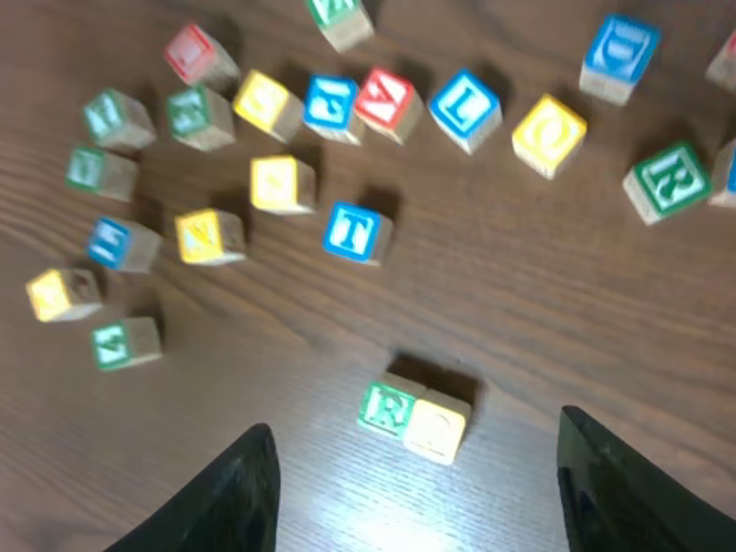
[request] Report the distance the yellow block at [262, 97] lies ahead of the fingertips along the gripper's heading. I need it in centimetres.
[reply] roughly 26.4 centimetres
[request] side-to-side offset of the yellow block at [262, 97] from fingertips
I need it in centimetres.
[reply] left 9.2 centimetres
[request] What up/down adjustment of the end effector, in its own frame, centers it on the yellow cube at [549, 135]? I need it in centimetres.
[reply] up 2.7 centimetres
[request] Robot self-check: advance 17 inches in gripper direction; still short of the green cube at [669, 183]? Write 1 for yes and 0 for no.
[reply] 0
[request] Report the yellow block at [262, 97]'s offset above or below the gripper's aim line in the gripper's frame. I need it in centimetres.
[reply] up 4.2 centimetres
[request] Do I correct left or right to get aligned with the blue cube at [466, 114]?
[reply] right
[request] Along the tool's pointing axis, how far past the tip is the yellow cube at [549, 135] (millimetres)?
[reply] roughly 208 millimetres
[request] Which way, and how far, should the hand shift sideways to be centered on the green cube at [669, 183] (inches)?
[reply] right 5.4 inches
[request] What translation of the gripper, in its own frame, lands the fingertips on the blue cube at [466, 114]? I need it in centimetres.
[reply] right 3.5 centimetres, up 3.6 centimetres and forward 22.5 centimetres
